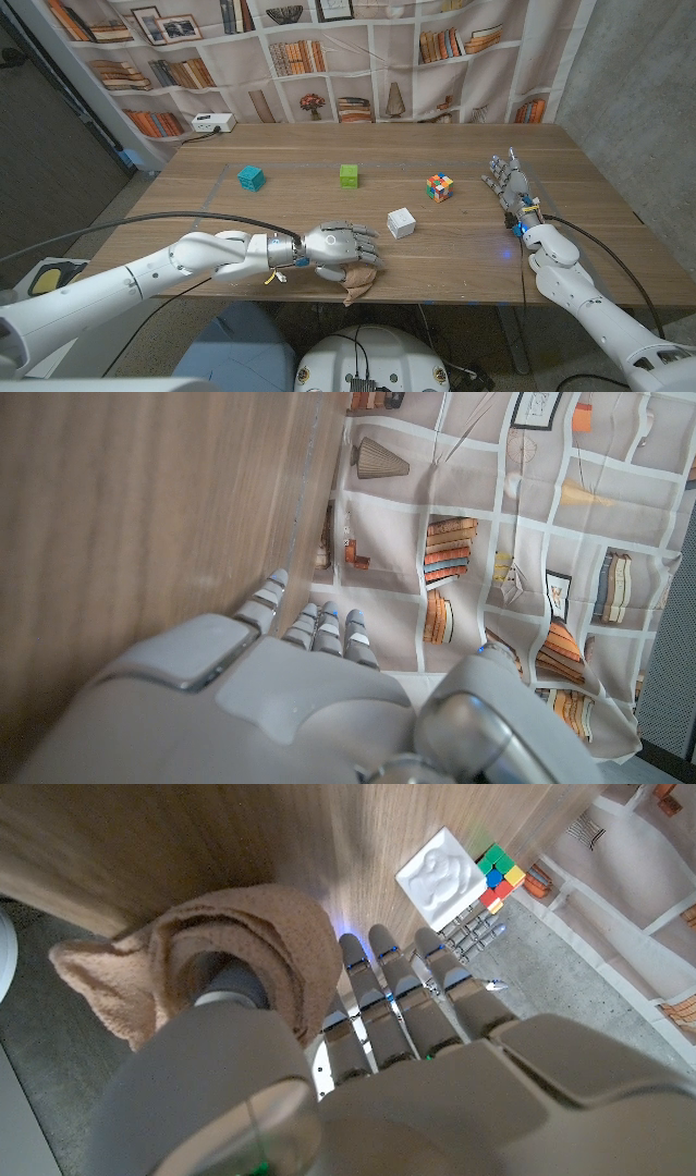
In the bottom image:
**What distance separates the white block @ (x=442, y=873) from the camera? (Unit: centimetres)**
23.1cm

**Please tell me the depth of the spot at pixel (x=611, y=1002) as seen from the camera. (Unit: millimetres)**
873mm

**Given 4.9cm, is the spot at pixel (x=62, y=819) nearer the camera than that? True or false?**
false

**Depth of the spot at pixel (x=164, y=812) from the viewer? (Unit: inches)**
3.7in

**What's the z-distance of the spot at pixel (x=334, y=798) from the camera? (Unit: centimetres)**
13.3cm

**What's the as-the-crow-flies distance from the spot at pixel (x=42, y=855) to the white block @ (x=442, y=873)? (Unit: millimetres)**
223mm

